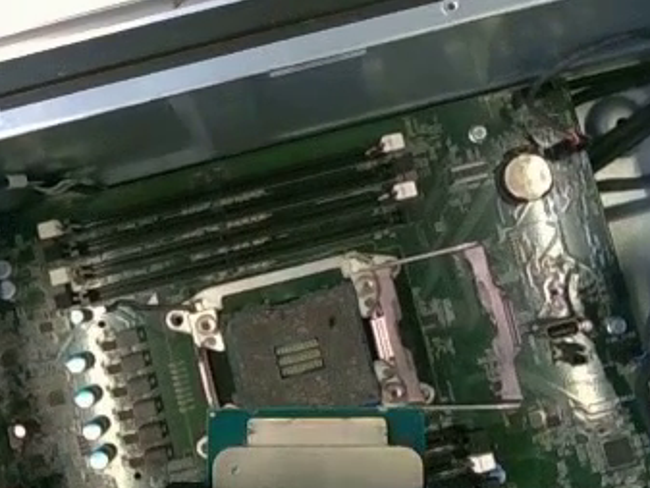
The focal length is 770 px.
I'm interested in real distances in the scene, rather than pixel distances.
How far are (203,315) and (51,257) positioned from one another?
0.222 feet

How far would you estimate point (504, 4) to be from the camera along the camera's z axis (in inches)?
7.45

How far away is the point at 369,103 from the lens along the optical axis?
1.005 ft

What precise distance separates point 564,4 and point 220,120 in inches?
4.73

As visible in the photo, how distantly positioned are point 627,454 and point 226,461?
9.32 inches

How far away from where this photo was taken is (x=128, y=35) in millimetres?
182

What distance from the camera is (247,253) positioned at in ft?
1.078

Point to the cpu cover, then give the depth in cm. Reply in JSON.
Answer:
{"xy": [502, 301], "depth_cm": 33.5}

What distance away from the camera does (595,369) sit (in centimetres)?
33.6

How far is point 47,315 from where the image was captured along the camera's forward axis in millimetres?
324

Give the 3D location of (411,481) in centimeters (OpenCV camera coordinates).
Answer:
(1.7, 4.8, 15.7)

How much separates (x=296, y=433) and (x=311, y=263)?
17.4cm

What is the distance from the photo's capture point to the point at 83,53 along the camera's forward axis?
0.596 ft

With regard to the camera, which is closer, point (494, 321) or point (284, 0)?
point (284, 0)

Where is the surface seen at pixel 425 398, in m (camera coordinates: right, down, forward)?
(0.041, 0.064, 0.325)

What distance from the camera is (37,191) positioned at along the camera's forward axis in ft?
1.009

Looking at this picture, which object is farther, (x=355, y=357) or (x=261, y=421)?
(x=355, y=357)
